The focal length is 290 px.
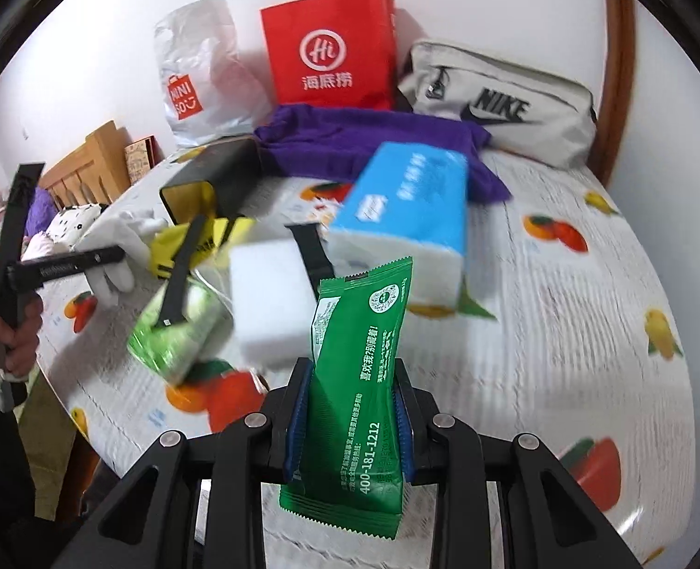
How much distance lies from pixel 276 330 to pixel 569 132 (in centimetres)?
52.1

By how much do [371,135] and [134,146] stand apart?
0.859m

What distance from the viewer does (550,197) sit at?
0.294m

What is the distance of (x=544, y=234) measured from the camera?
245 mm

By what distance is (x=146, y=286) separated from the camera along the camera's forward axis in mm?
237

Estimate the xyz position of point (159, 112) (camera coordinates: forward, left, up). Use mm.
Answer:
(629, 598, 548)

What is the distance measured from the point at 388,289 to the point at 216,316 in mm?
137

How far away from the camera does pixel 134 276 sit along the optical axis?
24.9 cm

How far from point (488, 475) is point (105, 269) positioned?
32.0 cm

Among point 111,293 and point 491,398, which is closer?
point 491,398

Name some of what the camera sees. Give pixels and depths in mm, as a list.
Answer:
- grey Nike bag [497,99]: 340 mm
- green wipes packet [357,386]: 93 mm
- blue tissue pack [403,205]: 182 mm
- white sponge [269,302]: 165 mm
- white glove [121,242]: 223 mm

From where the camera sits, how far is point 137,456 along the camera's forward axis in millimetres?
128

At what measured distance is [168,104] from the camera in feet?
1.447

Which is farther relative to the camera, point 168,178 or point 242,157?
point 168,178

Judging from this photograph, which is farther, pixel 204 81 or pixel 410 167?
pixel 204 81

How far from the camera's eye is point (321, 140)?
0.417 meters

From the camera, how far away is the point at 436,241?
16.2 cm

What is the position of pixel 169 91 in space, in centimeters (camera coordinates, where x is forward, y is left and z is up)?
(40.5, 37.5, 40.7)
